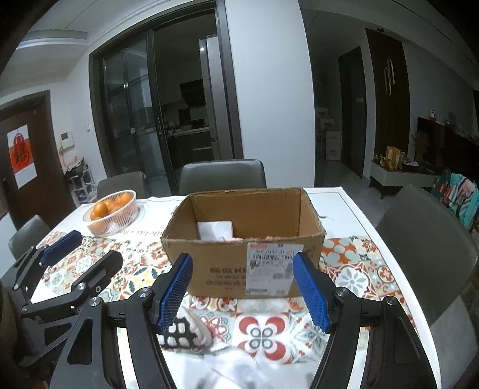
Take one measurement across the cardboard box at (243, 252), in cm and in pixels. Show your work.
Actual size ≈ 20.3 cm
Opposite edges: (241, 189), (245, 297)
Size in the image = √((245 − 241)² + (297 − 189)²) = 108 px
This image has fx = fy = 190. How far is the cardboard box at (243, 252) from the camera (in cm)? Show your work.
Distance from the camera = focal length × actual size / size in the image = 190 × 20.3 / 108 = 35.7 cm
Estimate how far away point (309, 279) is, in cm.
8.9
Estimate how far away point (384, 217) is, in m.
0.453
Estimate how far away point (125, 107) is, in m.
1.402
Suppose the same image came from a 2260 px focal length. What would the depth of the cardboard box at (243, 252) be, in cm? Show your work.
Distance from the camera = focal length × actual size / size in the image = 2260 × 20.3 / 108 = 424.8 cm
